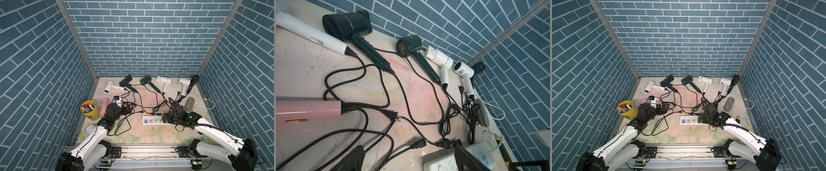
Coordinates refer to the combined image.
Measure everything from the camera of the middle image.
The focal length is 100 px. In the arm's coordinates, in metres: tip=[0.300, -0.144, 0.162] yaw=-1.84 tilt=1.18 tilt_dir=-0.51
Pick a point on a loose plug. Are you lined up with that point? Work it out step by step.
Loose plug: at (418, 144)
Spot straight below the gripper: (373, 158)
Gap right in the image ≈ 0.099 m
Gap up in the image ≈ 0.029 m
Image right, in the arm's axes = (cos(yaw), sin(yaw)) = (cos(-1.84), sin(-1.84)) = (-0.266, -0.964)
Image up, in the arm's axes = (-sin(yaw), cos(yaw)) = (0.964, -0.266)
Move = gap right * image right + gap up * image up = 0.099 * (-0.266, -0.964) + 0.029 * (0.964, -0.266) = (0.002, -0.103) m
Target = tip + move = (0.300, -0.144) + (0.002, -0.103) = (0.302, -0.247) m
Distance to move = sqrt(0.002^2 + (-0.103)^2) = 0.103 m
Lined up (within 0.02 m)? 0.103 >= 0.02, so no
